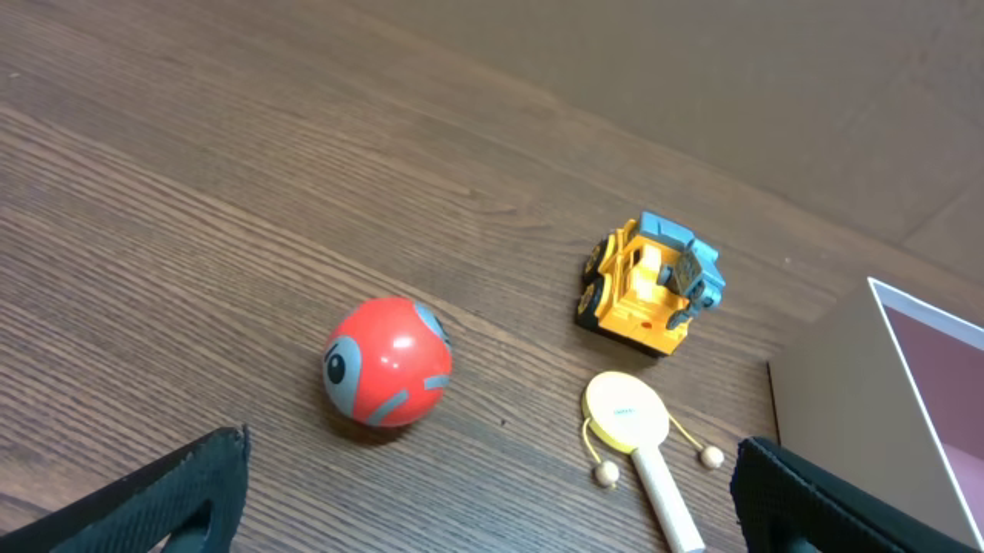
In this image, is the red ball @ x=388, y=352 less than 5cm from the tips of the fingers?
No.
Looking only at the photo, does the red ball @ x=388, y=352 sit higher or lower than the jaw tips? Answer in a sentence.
In the photo, the red ball @ x=388, y=352 appears higher than the jaw tips.
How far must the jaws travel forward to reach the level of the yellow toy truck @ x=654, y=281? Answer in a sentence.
The yellow toy truck @ x=654, y=281 lies ahead of the gripper tips, along the gripper axis, by 19.3cm.
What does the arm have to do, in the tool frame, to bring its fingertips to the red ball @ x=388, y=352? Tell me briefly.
Go 4.4cm left, 4.7cm down and 10.1cm forward.
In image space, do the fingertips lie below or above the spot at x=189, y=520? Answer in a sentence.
In the 2D image, the fingertips are above the spot at x=189, y=520.
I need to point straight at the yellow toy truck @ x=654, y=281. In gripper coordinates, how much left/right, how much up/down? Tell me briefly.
Move the gripper 9.4cm right and 6.0cm down.
